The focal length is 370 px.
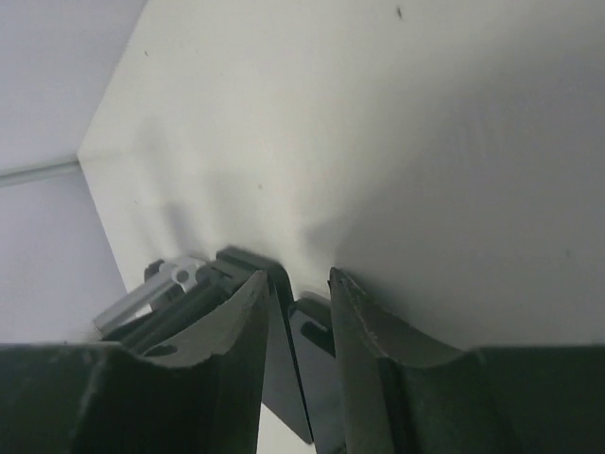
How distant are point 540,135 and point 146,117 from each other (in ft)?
0.907

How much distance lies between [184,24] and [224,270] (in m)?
0.129

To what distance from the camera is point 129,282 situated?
2.245 ft

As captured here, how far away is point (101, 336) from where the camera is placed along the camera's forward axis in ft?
0.799

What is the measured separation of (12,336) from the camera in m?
0.703

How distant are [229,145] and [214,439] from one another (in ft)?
0.498

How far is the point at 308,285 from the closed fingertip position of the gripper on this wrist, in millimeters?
24

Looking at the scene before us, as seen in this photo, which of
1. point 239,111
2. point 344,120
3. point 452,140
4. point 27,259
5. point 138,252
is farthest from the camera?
point 27,259

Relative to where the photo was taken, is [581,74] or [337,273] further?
[337,273]

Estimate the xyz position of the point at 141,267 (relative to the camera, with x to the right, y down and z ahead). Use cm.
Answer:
(-23.0, 5.0, 52.0)

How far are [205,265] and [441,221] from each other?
15.3 centimetres

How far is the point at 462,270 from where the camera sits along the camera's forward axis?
10.3 centimetres

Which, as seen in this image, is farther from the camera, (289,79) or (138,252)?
(138,252)

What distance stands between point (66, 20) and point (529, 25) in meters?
0.259

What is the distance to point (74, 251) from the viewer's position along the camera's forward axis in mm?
757

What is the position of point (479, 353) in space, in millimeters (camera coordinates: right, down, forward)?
(16, 11, 34)

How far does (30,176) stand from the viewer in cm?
70.1

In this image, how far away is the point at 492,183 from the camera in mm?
89

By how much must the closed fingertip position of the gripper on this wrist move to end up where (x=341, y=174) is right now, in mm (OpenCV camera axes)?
(15, -38, -19)

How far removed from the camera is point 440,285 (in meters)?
0.111

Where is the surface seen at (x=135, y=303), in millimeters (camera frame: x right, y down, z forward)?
(-122, 52, 267)

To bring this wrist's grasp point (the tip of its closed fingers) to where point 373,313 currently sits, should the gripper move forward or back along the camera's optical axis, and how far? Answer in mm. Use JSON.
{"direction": "back", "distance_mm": 54}

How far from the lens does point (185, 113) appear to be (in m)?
0.221

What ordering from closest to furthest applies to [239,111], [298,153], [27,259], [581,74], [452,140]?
[581,74], [452,140], [298,153], [239,111], [27,259]

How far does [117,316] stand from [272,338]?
0.405ft

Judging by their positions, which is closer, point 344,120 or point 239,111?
point 344,120

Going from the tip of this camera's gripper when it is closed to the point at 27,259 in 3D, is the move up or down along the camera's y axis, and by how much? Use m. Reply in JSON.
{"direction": "down", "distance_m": 0.036}
